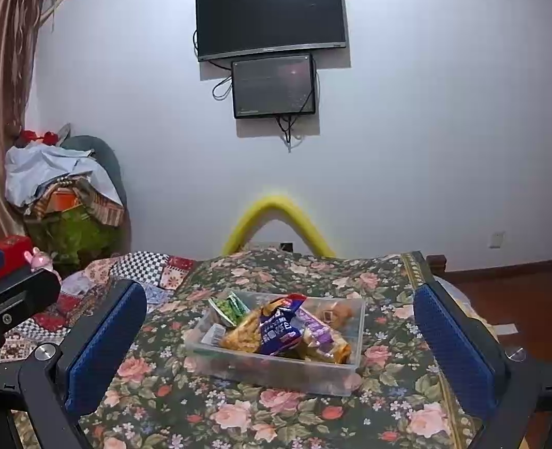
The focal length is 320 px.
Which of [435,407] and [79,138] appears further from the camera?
[79,138]

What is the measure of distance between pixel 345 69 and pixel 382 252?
961 mm

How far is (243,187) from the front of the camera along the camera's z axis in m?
1.649

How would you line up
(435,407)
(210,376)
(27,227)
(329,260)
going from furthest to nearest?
(27,227), (329,260), (210,376), (435,407)

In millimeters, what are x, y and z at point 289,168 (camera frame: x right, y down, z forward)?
(67, -280, 1576)

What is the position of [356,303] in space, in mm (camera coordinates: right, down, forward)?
(132, 131, 508)

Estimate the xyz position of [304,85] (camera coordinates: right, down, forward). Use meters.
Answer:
(0.130, -0.629, 1.353)

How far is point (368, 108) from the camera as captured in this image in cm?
141.3

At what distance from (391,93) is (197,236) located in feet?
4.221

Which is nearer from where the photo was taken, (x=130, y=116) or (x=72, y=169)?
(x=72, y=169)

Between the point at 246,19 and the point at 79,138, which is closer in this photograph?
the point at 246,19

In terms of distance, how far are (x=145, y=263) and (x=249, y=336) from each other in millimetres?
799

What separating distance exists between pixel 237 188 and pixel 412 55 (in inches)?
44.08

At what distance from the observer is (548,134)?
4.124 feet

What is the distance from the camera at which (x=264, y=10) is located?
1.259 meters

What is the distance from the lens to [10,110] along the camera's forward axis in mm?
1418

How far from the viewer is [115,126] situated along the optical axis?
5.411 ft

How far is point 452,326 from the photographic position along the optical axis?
9.0 centimetres

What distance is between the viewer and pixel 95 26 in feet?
4.801

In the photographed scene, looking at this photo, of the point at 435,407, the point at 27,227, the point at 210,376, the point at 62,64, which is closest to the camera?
the point at 435,407

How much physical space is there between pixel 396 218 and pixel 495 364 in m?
1.610

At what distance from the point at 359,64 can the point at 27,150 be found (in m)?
1.897

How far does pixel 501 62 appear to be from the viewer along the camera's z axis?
46.93 inches
